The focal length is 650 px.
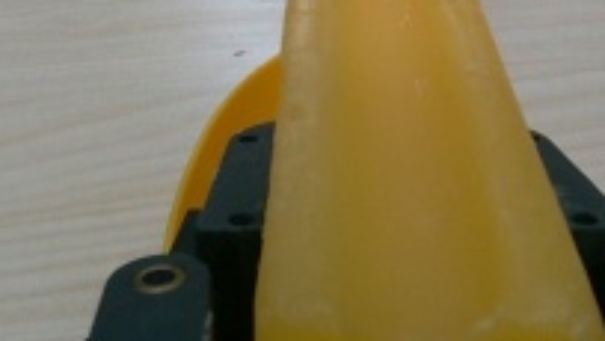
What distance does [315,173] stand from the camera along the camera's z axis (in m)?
0.08

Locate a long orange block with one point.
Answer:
(387, 69)

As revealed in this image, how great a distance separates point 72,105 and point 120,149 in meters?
0.03

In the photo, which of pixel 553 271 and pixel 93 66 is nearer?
pixel 553 271

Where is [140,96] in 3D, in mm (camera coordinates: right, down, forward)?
(-63, -29, 255)

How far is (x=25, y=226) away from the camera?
8.32 inches

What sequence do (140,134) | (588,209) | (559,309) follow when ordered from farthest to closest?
(140,134), (588,209), (559,309)

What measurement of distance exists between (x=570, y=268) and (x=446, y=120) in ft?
0.08

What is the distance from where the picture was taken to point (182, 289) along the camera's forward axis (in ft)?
0.25

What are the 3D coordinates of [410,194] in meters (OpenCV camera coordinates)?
(0.013, 0.003, 0.075)

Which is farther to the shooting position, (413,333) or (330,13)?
(330,13)

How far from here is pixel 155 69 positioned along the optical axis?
0.27m

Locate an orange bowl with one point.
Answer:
(215, 140)

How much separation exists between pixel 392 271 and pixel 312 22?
0.155 ft

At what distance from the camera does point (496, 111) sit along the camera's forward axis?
84 mm

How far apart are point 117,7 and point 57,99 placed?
0.07m

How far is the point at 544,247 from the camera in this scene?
68 millimetres

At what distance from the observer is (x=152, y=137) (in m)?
0.24

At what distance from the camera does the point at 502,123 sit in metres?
0.08
